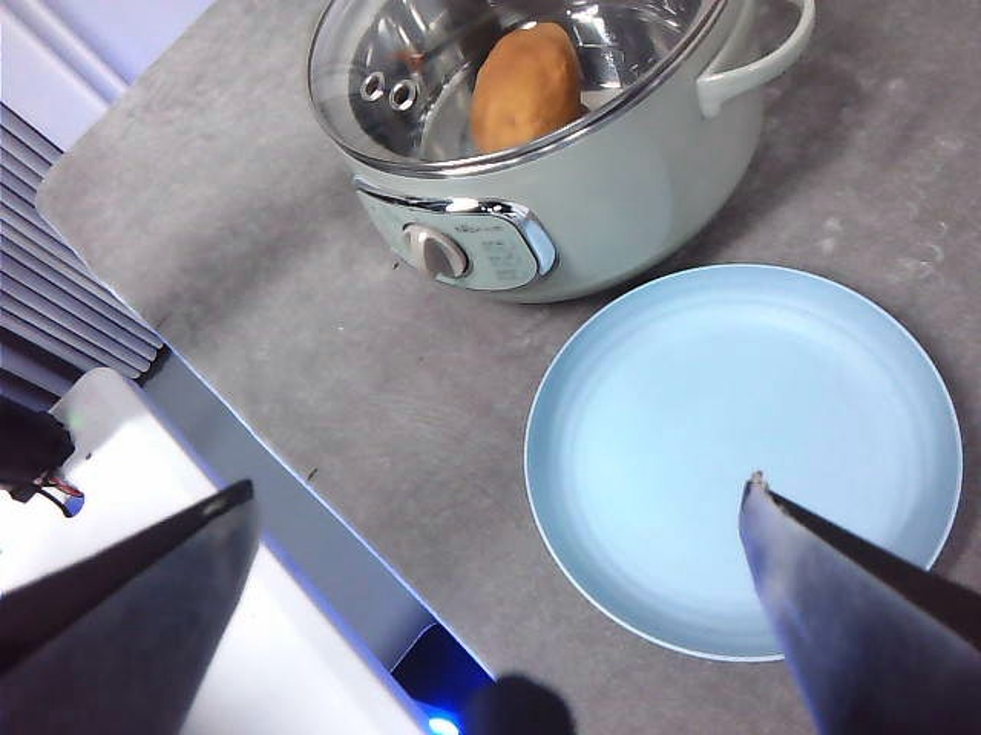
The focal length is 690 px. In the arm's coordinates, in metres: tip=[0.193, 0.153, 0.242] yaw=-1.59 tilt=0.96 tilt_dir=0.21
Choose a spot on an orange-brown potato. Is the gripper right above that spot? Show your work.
Orange-brown potato: at (526, 92)
Where the gripper would land: (650, 671)
Offset right in the picture ≈ -0.024 m
Offset up in the picture ≈ 0.276 m
Picture right, in the arm's axes = (cos(yaw), sin(yaw)) = (cos(-1.59), sin(-1.59)) = (-0.019, -1.000)
Picture up, in the arm's axes = (-sin(yaw), cos(yaw)) = (1.000, -0.019)
Move = offset right × picture right + offset up × picture up = -0.024 × (-0.019, -1.000) + 0.276 × (1.000, -0.019) = (0.276, 0.019) m
Target = tip + move = (0.193, 0.153) + (0.276, 0.019) = (0.469, 0.172) m
Length of the move = √(0.276² + 0.019²) = 0.277 m
Lined up (within 0.02 m)? 0.277 ≥ 0.02, so no
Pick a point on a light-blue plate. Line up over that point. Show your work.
Light-blue plate: at (716, 374)
Where the gripper would land: (650, 671)
Offset right in the picture ≈ 0.051 m
Offset up in the picture ≈ 0.143 m
Picture right, in the arm's axes = (cos(yaw), sin(yaw)) = (cos(-1.59), sin(-1.59)) = (-0.019, -1.000)
Picture up, in the arm's axes = (-sin(yaw), cos(yaw)) = (1.000, -0.019)
Move = offset right × picture right + offset up × picture up = 0.051 × (-0.019, -1.000) + 0.143 × (1.000, -0.019) = (0.142, -0.054) m
Target = tip + move = (0.193, 0.153) + (0.142, -0.054) = (0.335, 0.099) m
Length of the move = √(0.142² + (-0.054)²) = 0.152 m
Lined up before moving (within 0.02 m)? 0.152 ≥ 0.02, so no
